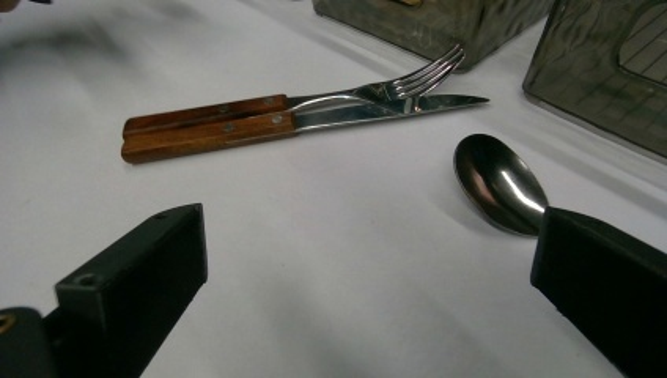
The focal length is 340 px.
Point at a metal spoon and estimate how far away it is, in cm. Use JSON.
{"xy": [496, 177], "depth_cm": 14.0}
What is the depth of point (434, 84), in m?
0.197
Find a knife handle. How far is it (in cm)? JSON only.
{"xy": [175, 142], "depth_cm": 18.8}
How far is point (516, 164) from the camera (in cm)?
14.4
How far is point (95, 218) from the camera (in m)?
0.172
